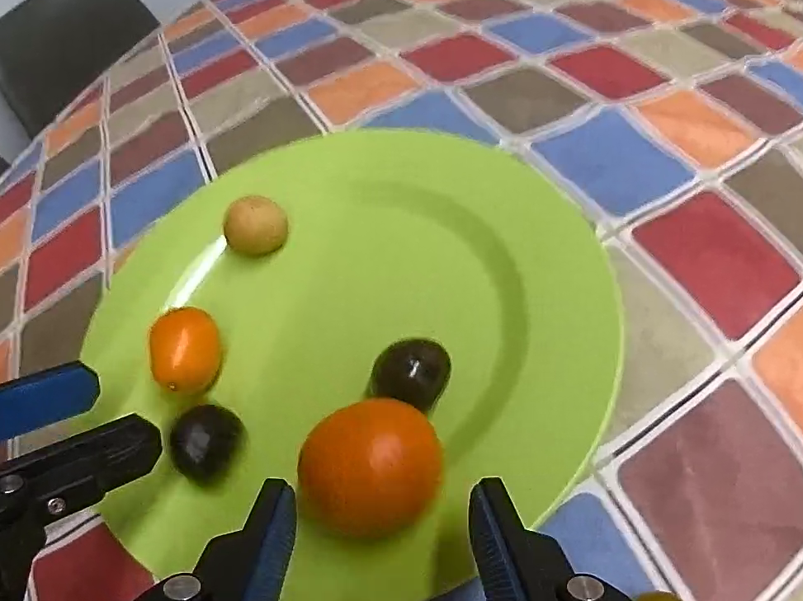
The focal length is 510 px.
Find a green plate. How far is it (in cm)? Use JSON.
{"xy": [548, 315], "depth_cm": 17.3}
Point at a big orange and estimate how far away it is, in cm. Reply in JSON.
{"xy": [371, 466], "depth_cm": 11.3}
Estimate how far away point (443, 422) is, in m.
0.170
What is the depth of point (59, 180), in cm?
35.0
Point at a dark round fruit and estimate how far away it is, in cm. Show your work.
Pixel: (412, 372)
Edge pixels: (375, 361), (448, 382)
Span in the image = sqrt((448 - 375)^2 + (382 - 361)^2) = 76 px
Physical span ≈ 2.4 cm
Distance = focal length * physical span / span in the image = 510 * 2.4 / 76 = 16.1 cm
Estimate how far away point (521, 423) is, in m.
0.155
